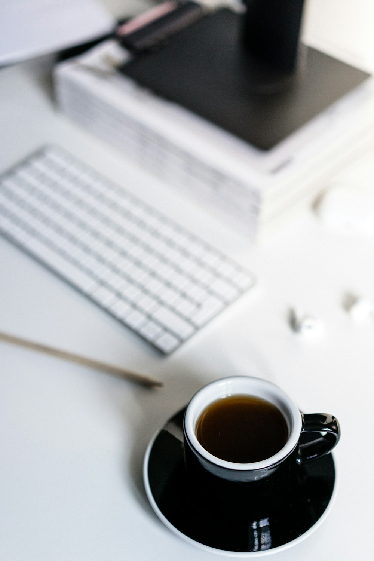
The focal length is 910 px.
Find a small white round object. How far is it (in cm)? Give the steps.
Pixel: (305, 324)
Edges: (290, 317), (322, 330)
Apparent size = sqrt((322 - 290)**2 + (330 - 317)**2) = 35 px
Physical size ~ 2.6 cm
Distance = focal length * physical size / apparent size = 910 * 2.6 / 35 = 67.6 cm
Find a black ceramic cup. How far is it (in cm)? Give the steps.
Pixel: (257, 475)
Edges: (190, 491), (325, 413)
Apparent size = sqrt((325 - 190)**2 + (491 - 413)**2) = 156 px
Physical size ~ 9.7 cm
Distance = focal length * physical size / apparent size = 910 * 9.7 / 156 = 56.6 cm
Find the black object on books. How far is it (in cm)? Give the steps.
Pixel: (241, 80)
Edges: (132, 59), (337, 99)
Apparent size = sqrt((337 - 132)**2 + (99 - 59)**2) = 209 px
Physical size ~ 18.4 cm
Distance = focal length * physical size / apparent size = 910 * 18.4 / 209 = 80.1 cm
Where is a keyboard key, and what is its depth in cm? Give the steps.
Pixel: (174, 322)
Edges: (156, 310), (191, 334)
Apparent size = sqrt((191 - 156)**2 + (334 - 310)**2) = 42 px
Physical size ~ 3.2 cm
Distance = focal length * physical size / apparent size = 910 * 3.2 / 42 = 69.3 cm
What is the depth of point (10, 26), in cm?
89.8
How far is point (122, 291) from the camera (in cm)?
70.9
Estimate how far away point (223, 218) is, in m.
0.781
